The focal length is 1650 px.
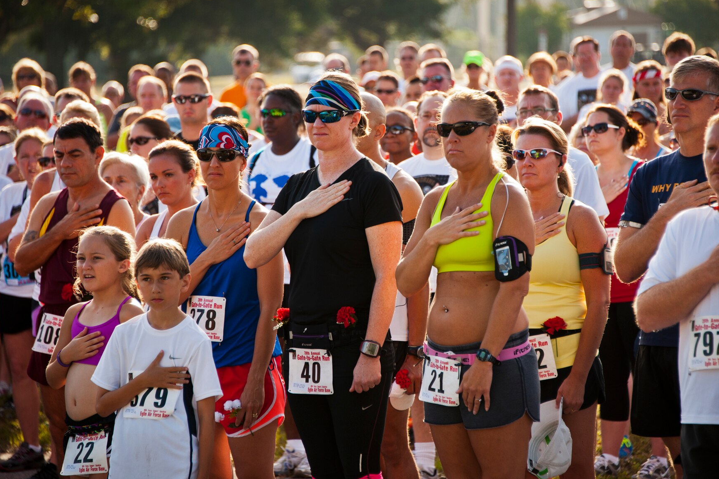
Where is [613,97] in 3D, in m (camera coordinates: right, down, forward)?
(2.66, -1.49, 17.29)

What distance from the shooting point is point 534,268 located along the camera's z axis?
8142 mm

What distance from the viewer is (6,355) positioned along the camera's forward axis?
47.8ft

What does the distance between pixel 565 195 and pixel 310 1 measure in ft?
236

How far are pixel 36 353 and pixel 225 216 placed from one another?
1824mm

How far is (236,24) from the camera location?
7886 cm

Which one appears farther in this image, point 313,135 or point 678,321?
point 313,135

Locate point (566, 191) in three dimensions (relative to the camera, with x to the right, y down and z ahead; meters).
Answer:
(1.11, -0.26, 8.87)

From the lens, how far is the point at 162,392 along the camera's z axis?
749cm

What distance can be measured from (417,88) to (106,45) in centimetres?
4513

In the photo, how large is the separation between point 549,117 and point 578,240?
4819 millimetres

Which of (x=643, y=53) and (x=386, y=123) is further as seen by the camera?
(x=643, y=53)

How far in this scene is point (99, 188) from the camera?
10.0m

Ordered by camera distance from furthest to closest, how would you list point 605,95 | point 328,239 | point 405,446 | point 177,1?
point 177,1
point 605,95
point 405,446
point 328,239

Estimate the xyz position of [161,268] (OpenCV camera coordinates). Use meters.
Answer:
(-0.91, 0.14, 7.64)

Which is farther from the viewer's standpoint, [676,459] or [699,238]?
[676,459]

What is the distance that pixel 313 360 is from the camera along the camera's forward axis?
7127 millimetres

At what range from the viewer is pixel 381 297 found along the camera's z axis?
7007mm

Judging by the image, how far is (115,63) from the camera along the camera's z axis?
211ft

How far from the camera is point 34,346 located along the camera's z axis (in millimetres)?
9673

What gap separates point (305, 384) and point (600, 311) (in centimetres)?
164

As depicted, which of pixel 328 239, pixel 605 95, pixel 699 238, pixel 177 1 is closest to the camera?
pixel 699 238

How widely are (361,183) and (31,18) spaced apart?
45.6m
